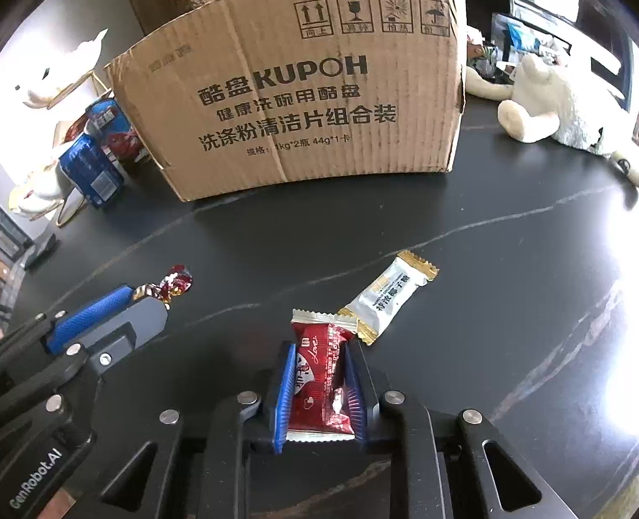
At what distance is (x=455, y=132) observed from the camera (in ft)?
0.484

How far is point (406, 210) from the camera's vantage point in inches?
6.80

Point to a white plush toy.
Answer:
[549, 108]

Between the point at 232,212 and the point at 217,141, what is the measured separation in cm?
6.1

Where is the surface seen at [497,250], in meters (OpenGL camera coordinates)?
(0.117, 0.008, -0.143)

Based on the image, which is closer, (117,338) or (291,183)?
(117,338)

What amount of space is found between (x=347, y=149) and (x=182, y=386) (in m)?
0.190

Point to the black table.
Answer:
(485, 260)

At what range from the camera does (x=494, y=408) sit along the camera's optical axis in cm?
9.6

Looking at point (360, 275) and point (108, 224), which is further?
point (108, 224)

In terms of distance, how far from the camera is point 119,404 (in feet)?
0.419

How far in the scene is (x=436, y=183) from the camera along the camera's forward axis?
7.20 inches

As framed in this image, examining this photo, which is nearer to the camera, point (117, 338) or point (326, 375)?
point (117, 338)

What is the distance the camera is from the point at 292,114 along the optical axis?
0.149 m

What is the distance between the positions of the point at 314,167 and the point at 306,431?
170 millimetres

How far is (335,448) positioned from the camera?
10.2 cm

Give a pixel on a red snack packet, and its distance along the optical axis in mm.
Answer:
(321, 379), 106 mm

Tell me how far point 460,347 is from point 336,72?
167mm

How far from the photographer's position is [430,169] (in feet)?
0.584

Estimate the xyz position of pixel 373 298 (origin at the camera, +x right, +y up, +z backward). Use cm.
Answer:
(2.8, -2.0, -13.3)
